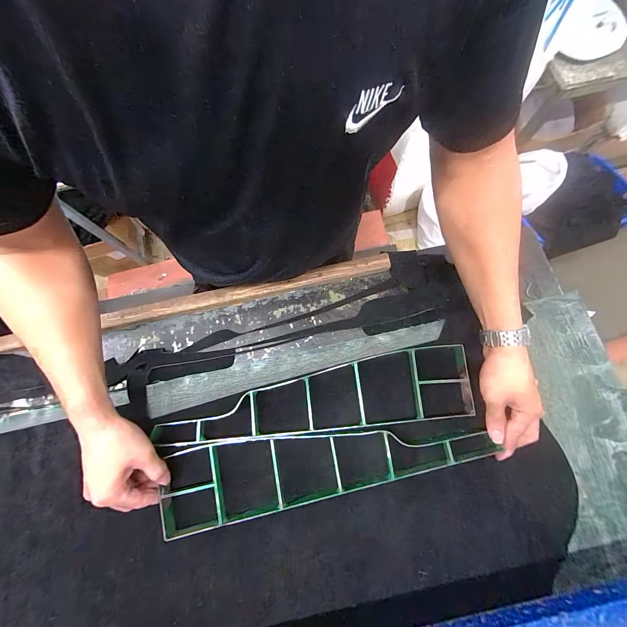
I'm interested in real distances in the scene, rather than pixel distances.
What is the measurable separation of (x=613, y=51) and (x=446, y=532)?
63.28 inches

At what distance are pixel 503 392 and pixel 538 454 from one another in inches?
5.34

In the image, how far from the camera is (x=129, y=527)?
0.42 m

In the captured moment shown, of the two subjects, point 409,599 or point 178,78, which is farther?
point 409,599

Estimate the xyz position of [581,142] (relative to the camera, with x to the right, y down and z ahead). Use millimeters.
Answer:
(1296, -825, 1381)

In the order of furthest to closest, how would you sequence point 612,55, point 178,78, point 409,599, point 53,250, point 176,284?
point 176,284
point 612,55
point 409,599
point 53,250
point 178,78

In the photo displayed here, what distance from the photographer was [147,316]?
1.627 ft

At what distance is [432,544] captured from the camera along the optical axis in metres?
0.38

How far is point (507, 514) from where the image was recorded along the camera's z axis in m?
0.39

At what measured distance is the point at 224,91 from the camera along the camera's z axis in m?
0.17

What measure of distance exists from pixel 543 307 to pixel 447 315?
0.517 ft

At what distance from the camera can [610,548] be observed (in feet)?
1.22

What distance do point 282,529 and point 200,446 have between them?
164 mm

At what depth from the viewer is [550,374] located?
44.5 cm

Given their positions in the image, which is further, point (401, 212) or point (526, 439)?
point (401, 212)

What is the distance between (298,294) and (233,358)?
0.16m

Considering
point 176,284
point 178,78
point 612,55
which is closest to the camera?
point 178,78

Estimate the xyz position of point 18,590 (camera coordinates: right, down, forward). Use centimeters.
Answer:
(-40.7, 38.2, 39.5)

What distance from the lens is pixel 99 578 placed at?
40.0 cm

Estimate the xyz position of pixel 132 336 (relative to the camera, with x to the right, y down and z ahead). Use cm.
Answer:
(-31.7, 4.1, 50.2)

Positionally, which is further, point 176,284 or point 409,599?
point 176,284

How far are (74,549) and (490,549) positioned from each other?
574 mm

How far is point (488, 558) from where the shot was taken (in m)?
0.37
